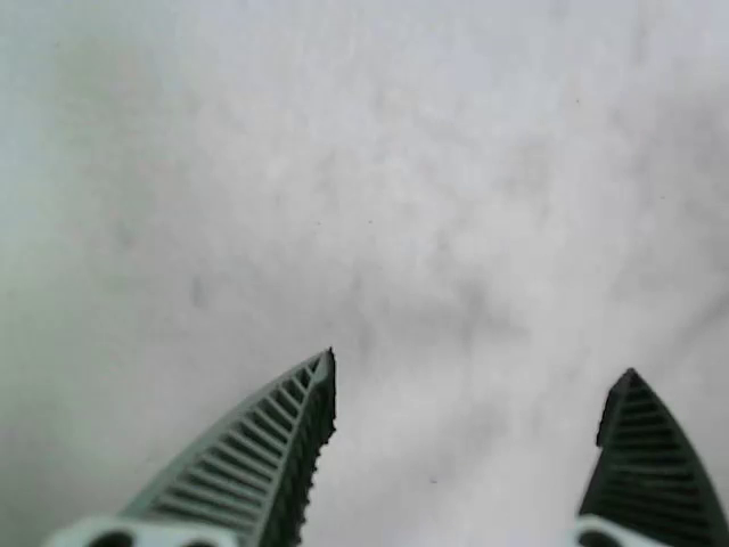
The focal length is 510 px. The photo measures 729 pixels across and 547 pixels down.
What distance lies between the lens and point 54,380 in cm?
16.7

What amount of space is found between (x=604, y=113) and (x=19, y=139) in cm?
18.7

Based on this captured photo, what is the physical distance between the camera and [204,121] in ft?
0.542

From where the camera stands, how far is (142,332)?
164 mm

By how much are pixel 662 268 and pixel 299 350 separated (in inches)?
4.25

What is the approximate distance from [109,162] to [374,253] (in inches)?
3.62

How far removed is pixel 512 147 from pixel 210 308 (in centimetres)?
10.4

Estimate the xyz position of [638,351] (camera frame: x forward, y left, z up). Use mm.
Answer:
(146, -77, -22)

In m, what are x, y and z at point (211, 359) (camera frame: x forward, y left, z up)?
(0.161, 0.048, -0.027)

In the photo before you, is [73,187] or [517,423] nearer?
[517,423]

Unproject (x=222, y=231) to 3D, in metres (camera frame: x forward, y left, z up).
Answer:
(0.163, 0.045, 0.013)

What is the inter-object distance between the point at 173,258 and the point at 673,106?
0.156m

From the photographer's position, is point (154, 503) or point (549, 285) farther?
point (549, 285)

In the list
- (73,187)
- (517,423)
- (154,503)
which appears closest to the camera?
(154,503)

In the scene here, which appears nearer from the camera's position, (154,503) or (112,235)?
(154,503)

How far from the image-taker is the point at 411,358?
15.4 centimetres

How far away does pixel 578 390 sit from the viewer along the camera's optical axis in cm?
14.7

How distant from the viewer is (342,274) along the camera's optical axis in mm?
157

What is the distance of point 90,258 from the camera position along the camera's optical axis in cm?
16.8

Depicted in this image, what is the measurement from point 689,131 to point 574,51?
0.040 metres

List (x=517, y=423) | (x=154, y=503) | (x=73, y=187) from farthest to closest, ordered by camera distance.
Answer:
(x=73, y=187), (x=517, y=423), (x=154, y=503)

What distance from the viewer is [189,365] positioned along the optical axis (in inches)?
6.38

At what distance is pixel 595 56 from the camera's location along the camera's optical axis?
0.151m
